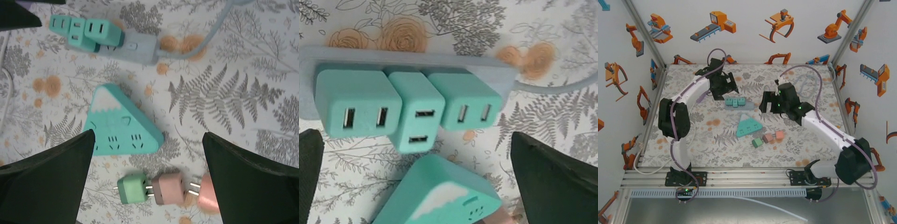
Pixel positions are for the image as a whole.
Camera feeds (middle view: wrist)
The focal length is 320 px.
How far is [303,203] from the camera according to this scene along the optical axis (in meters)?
0.12

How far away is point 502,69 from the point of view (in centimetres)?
26.2

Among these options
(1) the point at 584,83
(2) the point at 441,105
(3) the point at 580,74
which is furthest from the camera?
(3) the point at 580,74

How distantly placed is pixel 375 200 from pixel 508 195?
0.616ft

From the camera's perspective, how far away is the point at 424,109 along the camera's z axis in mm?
180

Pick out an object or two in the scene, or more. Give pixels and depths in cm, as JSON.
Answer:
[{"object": "power strip", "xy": [312, 76], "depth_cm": 18.4}]

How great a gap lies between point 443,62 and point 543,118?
184mm

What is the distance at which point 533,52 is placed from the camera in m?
0.31

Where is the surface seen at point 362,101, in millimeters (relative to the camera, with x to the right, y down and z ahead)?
(-44, -5, 156)

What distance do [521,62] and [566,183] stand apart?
223mm

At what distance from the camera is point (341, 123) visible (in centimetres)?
15.6

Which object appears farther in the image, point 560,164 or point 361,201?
point 361,201

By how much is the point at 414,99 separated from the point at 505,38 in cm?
13.9

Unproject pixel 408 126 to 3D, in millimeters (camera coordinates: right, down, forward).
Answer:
(-24, 8, 180)

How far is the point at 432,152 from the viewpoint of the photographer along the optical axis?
1.009 feet

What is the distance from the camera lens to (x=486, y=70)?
0.25 metres

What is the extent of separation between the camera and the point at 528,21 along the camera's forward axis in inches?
11.18

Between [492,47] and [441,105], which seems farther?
[492,47]
